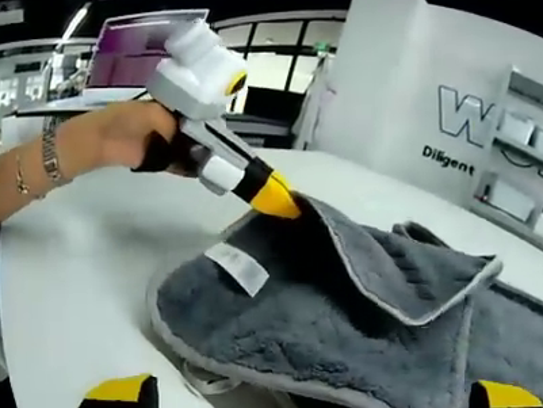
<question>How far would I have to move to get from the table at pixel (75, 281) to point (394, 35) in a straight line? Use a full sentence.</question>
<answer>The direct distance between the table at pixel (75, 281) and point (394, 35) works out to 120.0 in.</answer>
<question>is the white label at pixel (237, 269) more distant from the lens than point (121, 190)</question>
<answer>nope</answer>
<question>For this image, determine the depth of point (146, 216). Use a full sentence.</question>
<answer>Along the camera's viewing axis, point (146, 216) is 13.0 in out.</answer>
